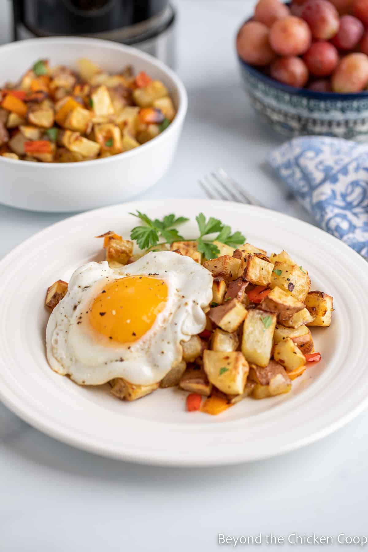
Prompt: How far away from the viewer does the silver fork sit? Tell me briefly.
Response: I'd estimate 63.8 cm.

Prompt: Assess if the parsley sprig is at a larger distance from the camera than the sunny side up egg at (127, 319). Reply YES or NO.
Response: YES

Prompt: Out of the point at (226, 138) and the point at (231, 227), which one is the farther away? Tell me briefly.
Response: I think the point at (226, 138).

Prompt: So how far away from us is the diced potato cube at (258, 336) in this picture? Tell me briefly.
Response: About 46.6 cm from the camera.

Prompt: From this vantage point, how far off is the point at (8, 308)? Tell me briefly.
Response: I'd estimate 49.7 cm.

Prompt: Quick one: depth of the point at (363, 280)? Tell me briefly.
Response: It's 51.8 cm away.

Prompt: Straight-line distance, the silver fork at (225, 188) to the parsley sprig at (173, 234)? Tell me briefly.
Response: Straight line: 9.9 cm.

